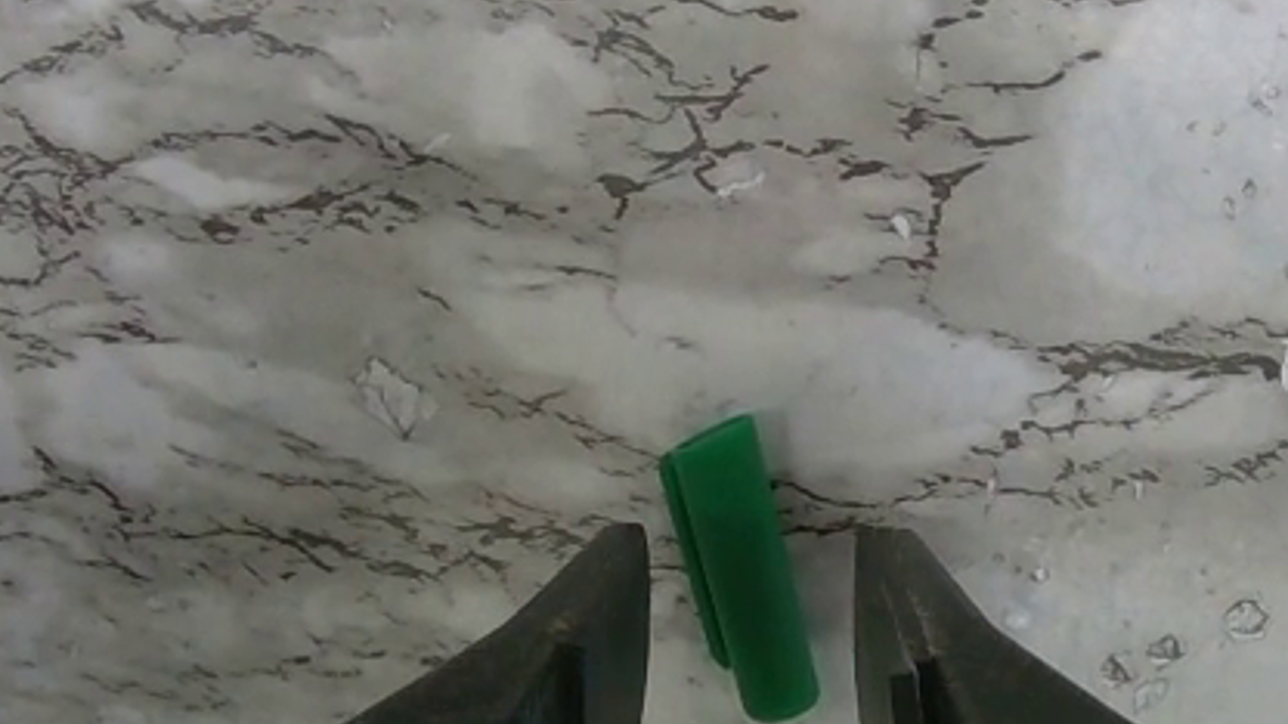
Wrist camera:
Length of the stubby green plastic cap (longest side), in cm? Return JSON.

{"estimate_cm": 4.1}

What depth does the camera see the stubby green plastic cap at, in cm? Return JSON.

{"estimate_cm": 15.8}

